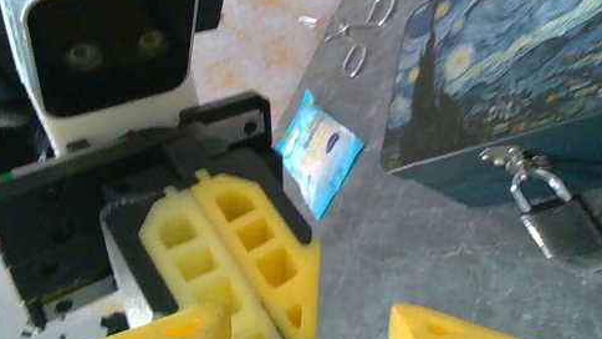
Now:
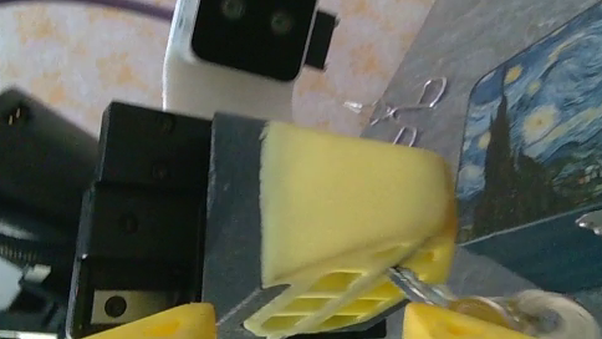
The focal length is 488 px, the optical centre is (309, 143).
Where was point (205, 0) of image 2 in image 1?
moved
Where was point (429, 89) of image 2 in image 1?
[379, 6]
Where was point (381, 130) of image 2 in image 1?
[334, 46]
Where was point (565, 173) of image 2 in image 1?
[473, 112]
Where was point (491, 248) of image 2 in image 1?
[414, 174]
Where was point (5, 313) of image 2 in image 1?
moved
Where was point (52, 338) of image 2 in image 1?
hidden
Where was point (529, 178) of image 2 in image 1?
[445, 114]
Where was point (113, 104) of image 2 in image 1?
moved
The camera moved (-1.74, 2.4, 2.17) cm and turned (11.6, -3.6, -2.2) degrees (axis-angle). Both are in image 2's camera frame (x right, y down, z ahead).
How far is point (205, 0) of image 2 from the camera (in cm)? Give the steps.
Match in image 1: it moved, so can't triangulate
Estimated depth ≈ 15.6 cm
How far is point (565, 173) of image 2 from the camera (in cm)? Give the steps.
Match in image 1: (473, 112)
Lens distortion: small
Without the rotation = (473, 112) rotated by (-11.6, 3.6, 2.2) degrees = (509, 219)
Parallax in x = 509 - 565 = -56 px
Pixels from centre = 509 - 309 = 200 px
Depth = (focal length × move right - pixels from centre × move ahead) / parallax = (488 × (-1.74) - 200 × 2.17) / (-56) = (-849.12 - 434) / (-56) = -1283.12 / (-56) = 22.9 cm
